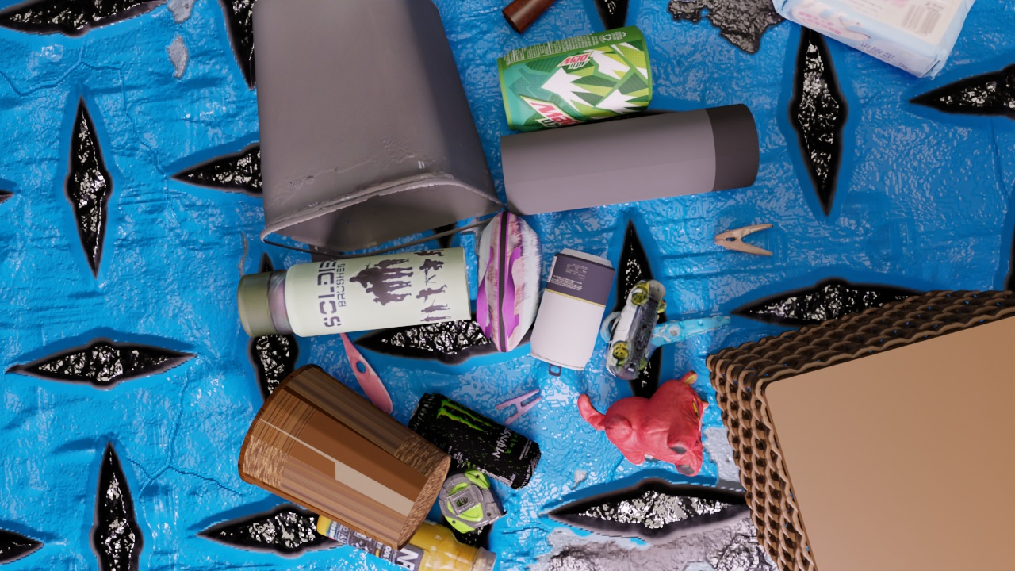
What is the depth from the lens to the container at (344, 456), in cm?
71.7
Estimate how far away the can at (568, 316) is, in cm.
74.2
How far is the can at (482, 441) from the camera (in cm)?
75.6
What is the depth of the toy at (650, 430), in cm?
74.7
